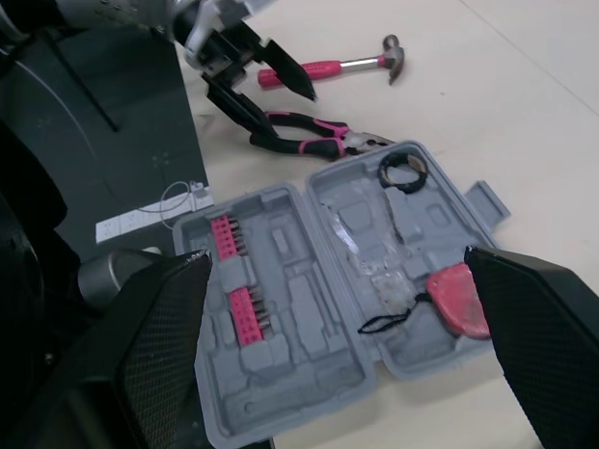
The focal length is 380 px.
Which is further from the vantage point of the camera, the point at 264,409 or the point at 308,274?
the point at 308,274

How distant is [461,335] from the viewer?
0.267m

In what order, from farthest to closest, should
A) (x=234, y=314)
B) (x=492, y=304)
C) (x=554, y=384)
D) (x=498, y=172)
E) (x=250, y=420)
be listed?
(x=498, y=172)
(x=234, y=314)
(x=250, y=420)
(x=492, y=304)
(x=554, y=384)

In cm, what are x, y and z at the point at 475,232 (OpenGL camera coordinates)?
(14.2, -0.7, -30.4)

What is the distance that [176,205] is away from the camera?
124.4 centimetres

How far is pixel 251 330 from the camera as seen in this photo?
11.29 inches

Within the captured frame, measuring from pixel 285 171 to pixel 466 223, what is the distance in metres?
0.178

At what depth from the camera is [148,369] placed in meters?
0.064

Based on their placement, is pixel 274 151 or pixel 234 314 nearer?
pixel 234 314

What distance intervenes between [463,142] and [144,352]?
0.379 m

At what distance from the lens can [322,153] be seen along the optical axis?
0.384 meters

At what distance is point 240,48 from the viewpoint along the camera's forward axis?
0.335m

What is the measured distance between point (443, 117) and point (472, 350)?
0.810 ft

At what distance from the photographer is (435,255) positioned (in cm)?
30.3

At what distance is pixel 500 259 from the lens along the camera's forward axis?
0.277 feet

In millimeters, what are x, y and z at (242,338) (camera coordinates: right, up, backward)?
(-42, -85, -283)

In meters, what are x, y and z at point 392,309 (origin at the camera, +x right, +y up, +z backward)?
(0.070, -0.064, -0.286)

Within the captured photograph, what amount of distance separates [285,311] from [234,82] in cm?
21.7

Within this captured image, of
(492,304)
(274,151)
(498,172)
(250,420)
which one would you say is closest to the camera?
(492,304)

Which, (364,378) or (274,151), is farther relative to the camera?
(274,151)

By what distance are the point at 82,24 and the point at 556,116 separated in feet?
1.492

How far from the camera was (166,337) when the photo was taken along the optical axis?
2.84 inches

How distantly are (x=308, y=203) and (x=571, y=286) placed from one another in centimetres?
28.3
